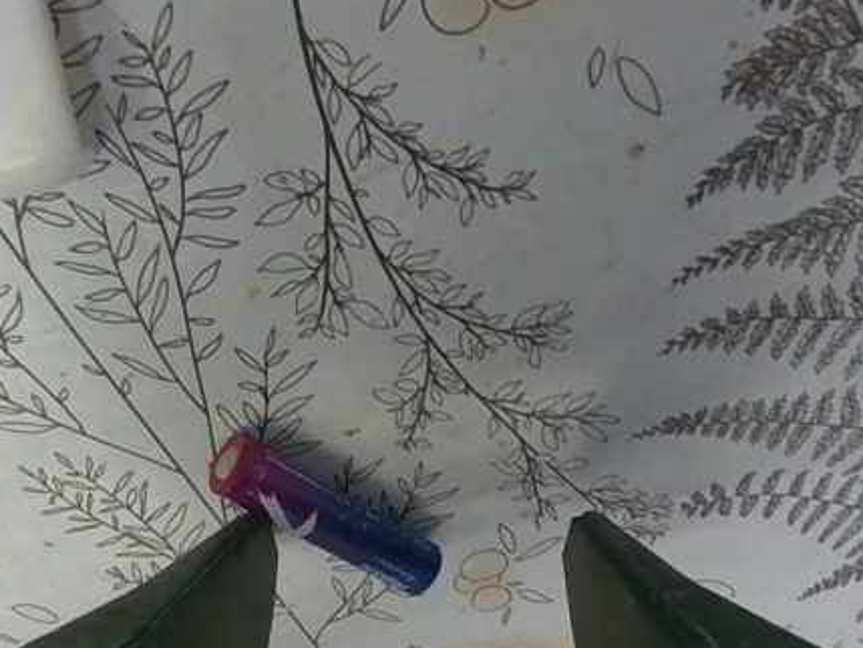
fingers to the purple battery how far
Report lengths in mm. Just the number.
17

